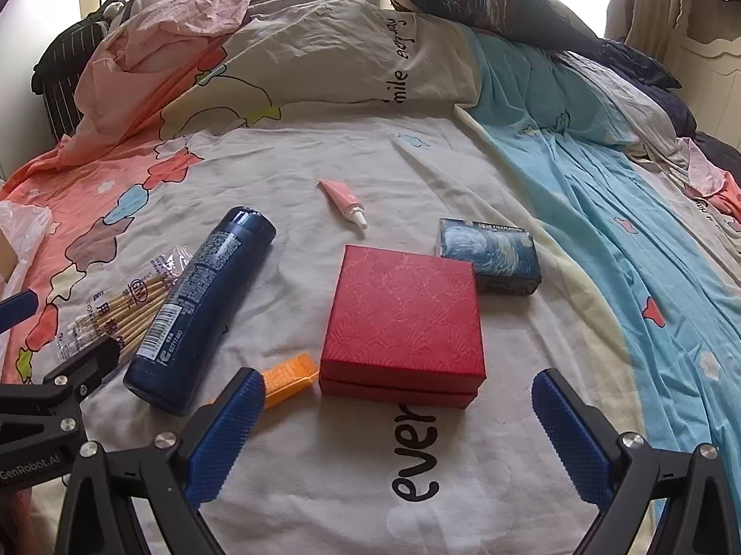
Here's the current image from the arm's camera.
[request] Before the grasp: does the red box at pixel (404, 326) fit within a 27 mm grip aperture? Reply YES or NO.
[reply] NO
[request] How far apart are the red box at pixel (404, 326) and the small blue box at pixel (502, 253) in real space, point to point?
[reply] 89 mm
